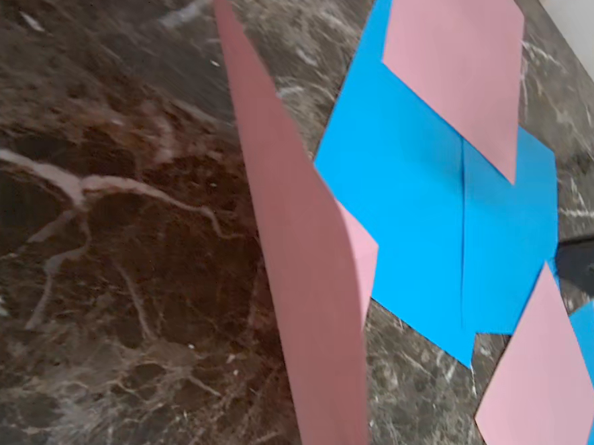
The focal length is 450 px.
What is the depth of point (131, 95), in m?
0.189
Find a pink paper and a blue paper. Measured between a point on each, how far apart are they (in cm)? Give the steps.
Pink paper: at (456, 22), depth: about 38.1 cm
Blue paper: at (388, 160), depth: about 30.2 cm
Offset across the image: about 13.8 cm
Depth offset = 38.1 - 30.2 = 7.9 cm
Total distance = sqrt(offset across the image^2 + depth offset^2) = sqrt(13.8^2 + 7.9^2) = 15.9 cm
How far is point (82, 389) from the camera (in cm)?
16.9
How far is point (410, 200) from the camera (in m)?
0.314
